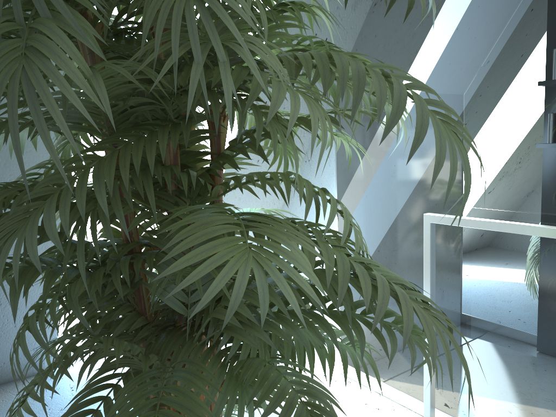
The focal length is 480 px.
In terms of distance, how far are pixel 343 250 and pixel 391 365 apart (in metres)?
1.56

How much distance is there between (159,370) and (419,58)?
1499mm

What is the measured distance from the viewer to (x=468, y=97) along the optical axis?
1651 mm

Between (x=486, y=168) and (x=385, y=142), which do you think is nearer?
(x=486, y=168)

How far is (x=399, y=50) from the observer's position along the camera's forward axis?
6.12ft

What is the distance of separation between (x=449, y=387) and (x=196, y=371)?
1492 millimetres

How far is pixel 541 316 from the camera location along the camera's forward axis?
60.4 inches

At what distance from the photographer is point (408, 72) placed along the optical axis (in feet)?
6.04

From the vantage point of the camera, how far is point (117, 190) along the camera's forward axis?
26.5 inches

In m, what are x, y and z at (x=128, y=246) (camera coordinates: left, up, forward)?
(0.25, -0.06, 0.80)

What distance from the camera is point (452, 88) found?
1.70 metres

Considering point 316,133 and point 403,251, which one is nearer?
point 316,133

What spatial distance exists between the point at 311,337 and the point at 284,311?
0.51ft

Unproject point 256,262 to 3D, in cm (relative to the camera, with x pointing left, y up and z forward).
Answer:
(2, -5, 47)

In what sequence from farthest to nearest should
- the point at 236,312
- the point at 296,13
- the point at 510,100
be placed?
the point at 510,100 → the point at 296,13 → the point at 236,312

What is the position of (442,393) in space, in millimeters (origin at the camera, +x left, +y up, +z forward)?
(-643, -723, 1878)

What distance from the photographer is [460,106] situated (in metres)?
1.68

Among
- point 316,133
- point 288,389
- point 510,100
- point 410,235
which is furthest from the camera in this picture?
point 410,235

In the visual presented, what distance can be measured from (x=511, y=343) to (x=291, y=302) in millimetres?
1457

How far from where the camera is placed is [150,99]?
72 cm

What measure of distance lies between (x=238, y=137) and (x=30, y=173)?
0.44m

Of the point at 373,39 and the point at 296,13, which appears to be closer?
the point at 296,13

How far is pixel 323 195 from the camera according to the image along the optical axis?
0.75m
